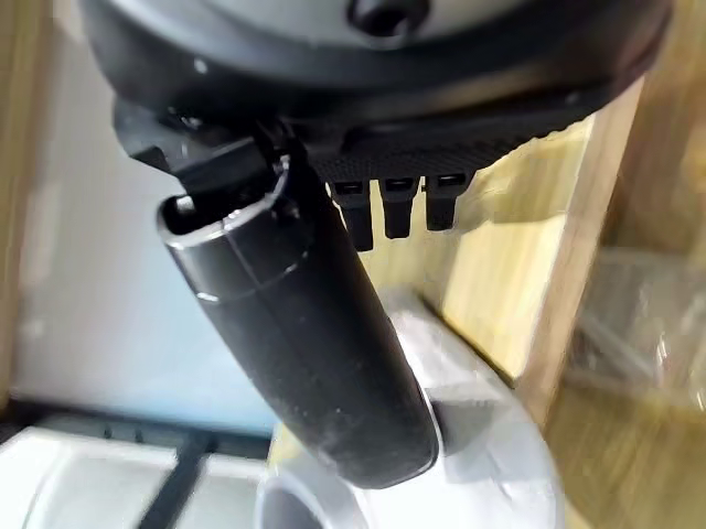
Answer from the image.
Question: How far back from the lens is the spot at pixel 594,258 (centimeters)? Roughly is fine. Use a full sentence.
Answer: The depth of the spot at pixel 594,258 is 11cm.

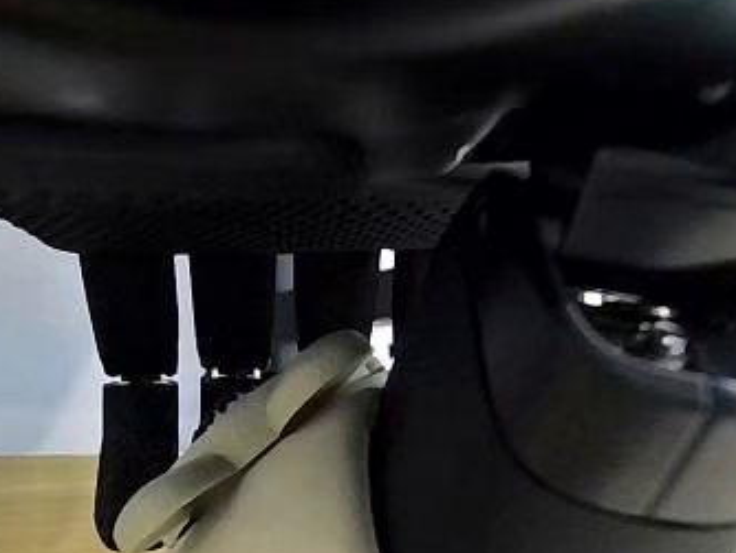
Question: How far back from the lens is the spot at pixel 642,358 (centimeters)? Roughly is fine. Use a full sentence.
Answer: The depth of the spot at pixel 642,358 is 6cm.

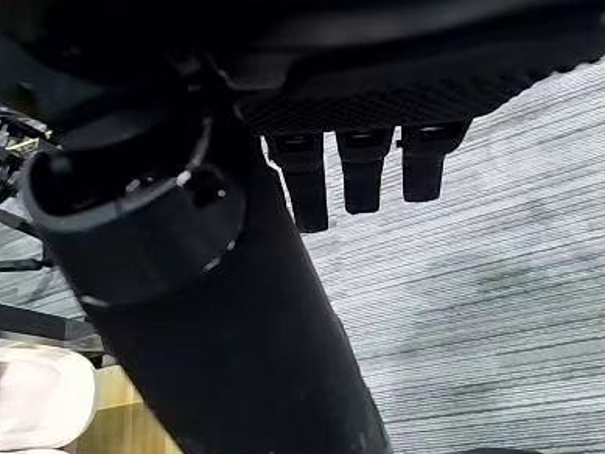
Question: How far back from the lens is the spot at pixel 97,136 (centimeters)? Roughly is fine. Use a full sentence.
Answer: The depth of the spot at pixel 97,136 is 6cm.

